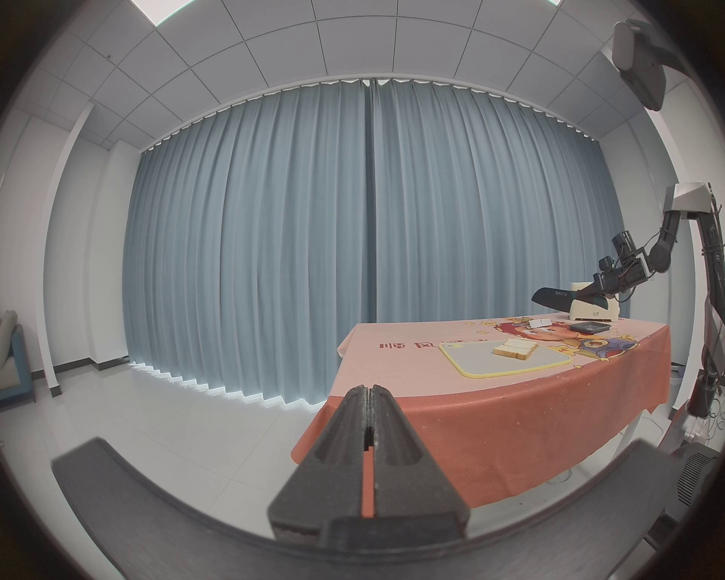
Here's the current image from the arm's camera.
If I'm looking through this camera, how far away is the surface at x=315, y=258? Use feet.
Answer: around 4.3 feet
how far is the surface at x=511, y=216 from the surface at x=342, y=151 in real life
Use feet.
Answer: around 4.5 feet
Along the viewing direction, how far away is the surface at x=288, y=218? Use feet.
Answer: around 4.4 feet
